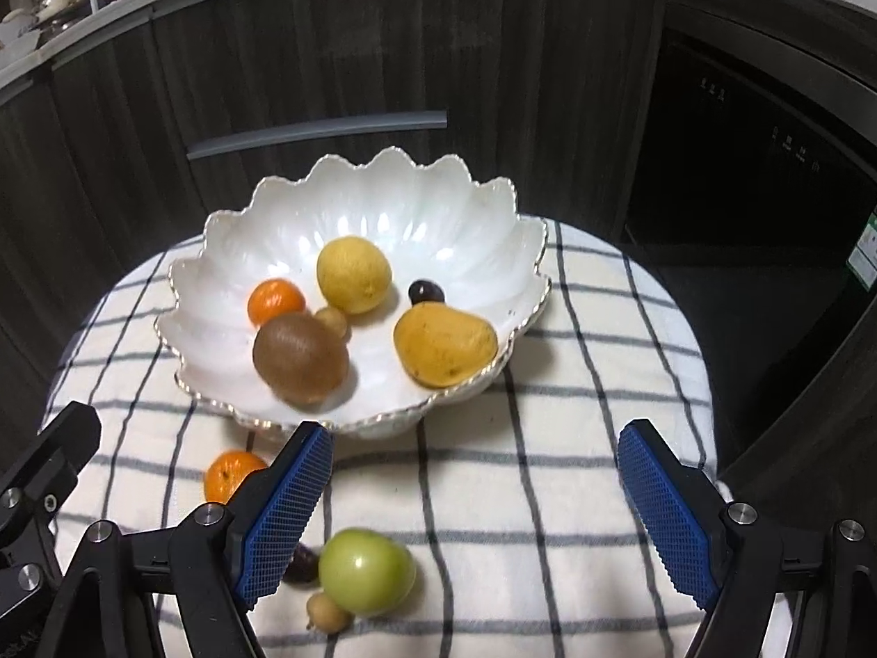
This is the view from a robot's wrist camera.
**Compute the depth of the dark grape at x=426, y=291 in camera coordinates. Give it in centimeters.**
30.9 centimeters

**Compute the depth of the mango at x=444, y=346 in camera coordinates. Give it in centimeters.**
25.0 centimeters

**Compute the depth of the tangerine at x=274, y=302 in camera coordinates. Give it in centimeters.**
28.6 centimeters

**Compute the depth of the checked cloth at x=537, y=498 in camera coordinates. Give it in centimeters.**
23.3 centimeters

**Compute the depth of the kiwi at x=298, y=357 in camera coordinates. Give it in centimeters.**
24.3 centimeters

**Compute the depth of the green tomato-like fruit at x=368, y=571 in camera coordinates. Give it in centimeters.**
16.7 centimeters

